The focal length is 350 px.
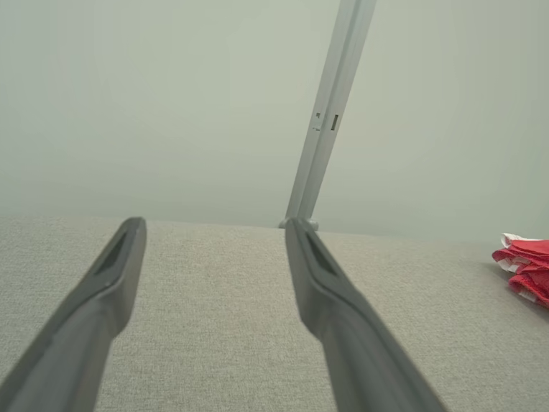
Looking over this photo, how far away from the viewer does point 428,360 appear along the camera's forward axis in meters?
0.357

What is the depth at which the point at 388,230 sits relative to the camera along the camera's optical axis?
0.996m

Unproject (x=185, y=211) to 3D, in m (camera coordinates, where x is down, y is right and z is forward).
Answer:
(0.011, -0.210, 0.808)

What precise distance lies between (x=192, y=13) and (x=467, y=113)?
2.187 ft

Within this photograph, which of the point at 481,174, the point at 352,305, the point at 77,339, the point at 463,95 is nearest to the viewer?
the point at 77,339

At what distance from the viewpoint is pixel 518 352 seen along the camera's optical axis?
0.405m

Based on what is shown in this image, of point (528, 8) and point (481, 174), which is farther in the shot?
point (481, 174)

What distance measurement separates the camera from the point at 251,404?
267mm

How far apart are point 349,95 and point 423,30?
0.190 metres

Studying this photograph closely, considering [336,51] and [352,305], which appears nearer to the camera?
[352,305]

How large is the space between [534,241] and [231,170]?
0.533m

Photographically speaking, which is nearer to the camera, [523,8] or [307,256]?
[307,256]

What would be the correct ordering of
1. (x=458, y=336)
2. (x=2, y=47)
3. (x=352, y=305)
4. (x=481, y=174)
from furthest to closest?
(x=481, y=174)
(x=2, y=47)
(x=458, y=336)
(x=352, y=305)

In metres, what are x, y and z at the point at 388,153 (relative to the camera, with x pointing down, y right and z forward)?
(-0.125, 0.263, 0.897)

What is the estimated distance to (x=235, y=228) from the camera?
1.763 feet

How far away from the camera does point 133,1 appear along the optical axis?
23.58 inches

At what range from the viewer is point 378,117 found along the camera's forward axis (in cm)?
84.7

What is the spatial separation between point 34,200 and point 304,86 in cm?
63.9

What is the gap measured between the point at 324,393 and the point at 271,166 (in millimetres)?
582

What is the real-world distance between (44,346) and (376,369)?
62 millimetres

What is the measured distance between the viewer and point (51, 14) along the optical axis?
565 mm

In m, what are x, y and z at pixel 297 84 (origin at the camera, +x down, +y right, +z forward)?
(-0.254, 0.045, 0.755)

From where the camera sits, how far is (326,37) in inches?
28.78
